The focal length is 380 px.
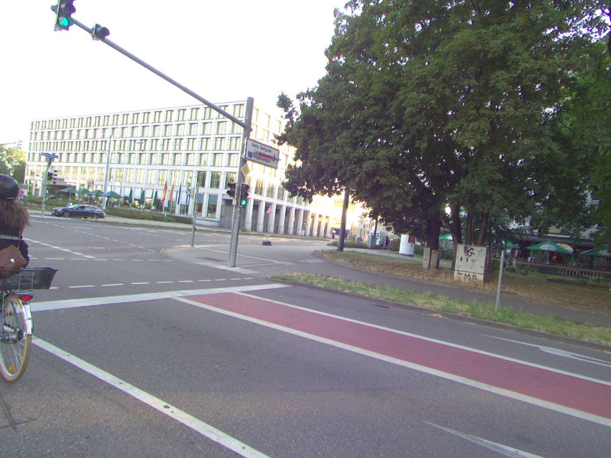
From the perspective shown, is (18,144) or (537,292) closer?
(537,292)

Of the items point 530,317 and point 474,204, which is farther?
point 474,204

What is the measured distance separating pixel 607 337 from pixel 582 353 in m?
1.83

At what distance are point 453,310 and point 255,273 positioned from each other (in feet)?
22.4

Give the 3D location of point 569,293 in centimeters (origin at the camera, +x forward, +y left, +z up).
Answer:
(1532, -1064, -251)

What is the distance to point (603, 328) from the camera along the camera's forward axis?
10227 millimetres

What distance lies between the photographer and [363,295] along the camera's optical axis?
1110cm

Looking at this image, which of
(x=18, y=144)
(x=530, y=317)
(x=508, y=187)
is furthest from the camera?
(x=18, y=144)

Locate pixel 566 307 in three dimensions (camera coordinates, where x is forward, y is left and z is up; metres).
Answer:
(13.15, -9.03, -2.60)

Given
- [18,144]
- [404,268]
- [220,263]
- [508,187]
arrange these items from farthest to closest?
[18,144] > [404,268] > [220,263] > [508,187]

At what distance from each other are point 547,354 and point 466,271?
9155mm

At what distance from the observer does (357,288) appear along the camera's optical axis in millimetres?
11983

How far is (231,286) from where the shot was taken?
1014 cm

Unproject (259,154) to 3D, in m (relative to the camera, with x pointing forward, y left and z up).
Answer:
(14.55, 1.80, 2.77)

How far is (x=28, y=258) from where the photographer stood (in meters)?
3.41

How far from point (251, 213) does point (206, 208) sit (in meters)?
8.74

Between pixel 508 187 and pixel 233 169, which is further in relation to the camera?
pixel 233 169

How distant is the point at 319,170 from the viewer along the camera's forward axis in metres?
17.8

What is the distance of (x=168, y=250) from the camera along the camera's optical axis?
18.4 metres

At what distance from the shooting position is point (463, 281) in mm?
15872

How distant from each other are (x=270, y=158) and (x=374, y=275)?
6737 millimetres

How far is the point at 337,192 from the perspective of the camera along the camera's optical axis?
57.9ft

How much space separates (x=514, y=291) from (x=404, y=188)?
19.0 feet
